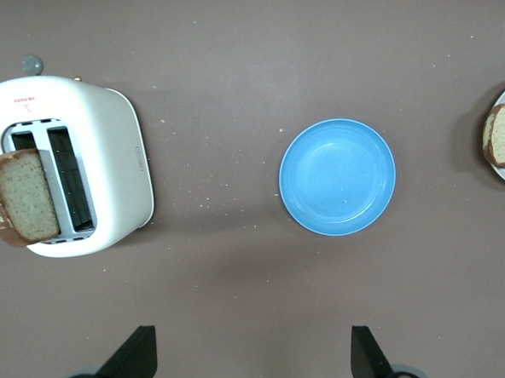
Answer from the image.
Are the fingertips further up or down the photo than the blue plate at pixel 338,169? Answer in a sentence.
The fingertips are further down in the photo.

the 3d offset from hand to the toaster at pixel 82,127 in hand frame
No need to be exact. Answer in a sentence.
In gripper coordinates, the offset from the fingertips to the toaster is 0.22 m left, 0.14 m up and 0.24 m forward.

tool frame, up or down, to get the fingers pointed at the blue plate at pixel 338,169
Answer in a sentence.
For pointing at the blue plate at pixel 338,169, the required vertical shift in the tool frame is up.

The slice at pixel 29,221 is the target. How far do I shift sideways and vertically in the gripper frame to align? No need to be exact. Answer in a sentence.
The alignment correction needed for the slice at pixel 29,221 in the gripper's frame is 0.27 m left and 0.03 m up.

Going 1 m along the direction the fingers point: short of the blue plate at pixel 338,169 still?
nope

